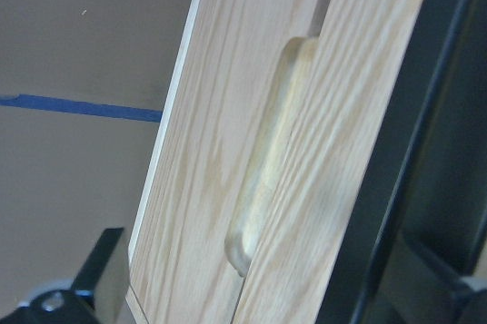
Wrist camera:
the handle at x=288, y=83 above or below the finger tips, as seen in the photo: above
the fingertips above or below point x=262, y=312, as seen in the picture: above
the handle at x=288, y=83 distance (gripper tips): 0.087 m
